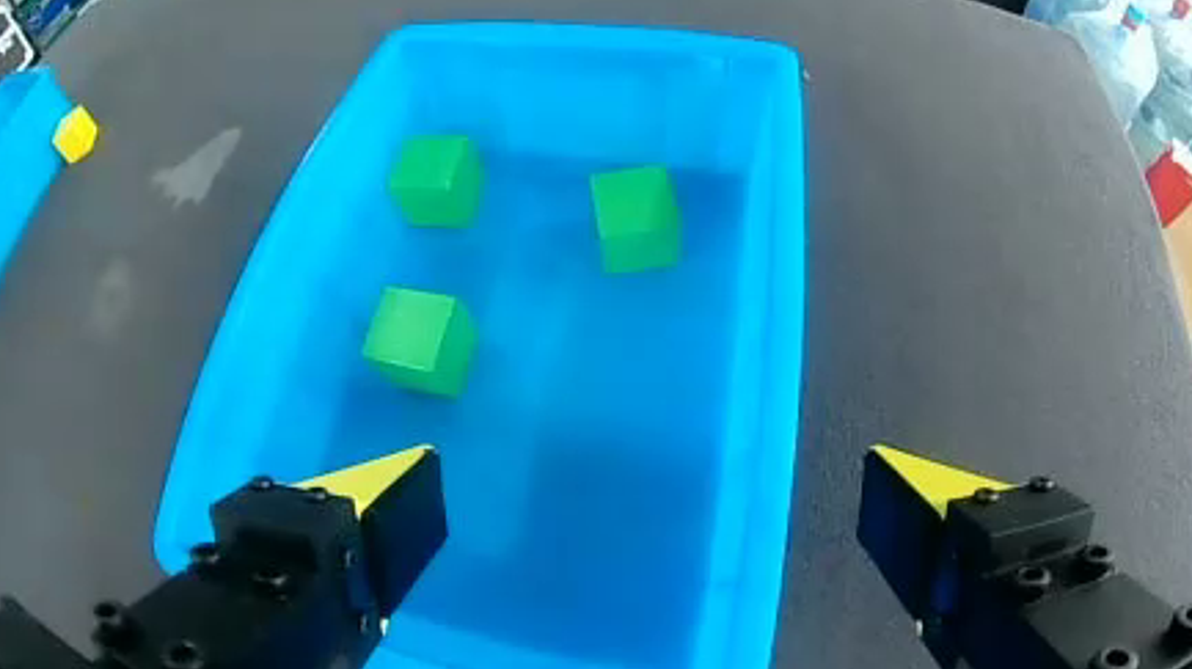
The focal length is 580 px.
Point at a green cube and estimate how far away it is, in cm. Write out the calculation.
Position in the image: (634, 202)
Endpoints: (631, 168), (645, 269)
Size in the image = sqrt((645 - 631)^2 + (269 - 168)^2) = 102 px
Physical size: about 3.9 cm
Distance = focal length * physical size / size in the image = 580 * 3.9 / 102 = 22.2 cm
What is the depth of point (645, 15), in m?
0.332
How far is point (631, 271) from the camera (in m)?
0.230
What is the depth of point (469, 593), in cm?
16.5
